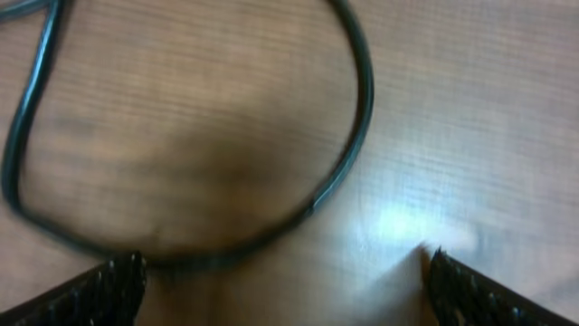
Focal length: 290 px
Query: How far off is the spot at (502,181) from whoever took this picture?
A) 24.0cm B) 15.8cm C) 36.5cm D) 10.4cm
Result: D)
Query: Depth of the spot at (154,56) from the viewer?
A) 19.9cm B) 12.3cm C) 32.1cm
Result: B)
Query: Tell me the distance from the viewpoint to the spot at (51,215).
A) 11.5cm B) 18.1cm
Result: A)
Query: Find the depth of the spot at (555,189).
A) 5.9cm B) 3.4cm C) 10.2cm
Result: C)
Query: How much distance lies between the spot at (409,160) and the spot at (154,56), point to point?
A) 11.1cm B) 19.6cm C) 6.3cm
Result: A)
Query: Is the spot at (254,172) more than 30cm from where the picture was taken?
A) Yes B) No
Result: B)
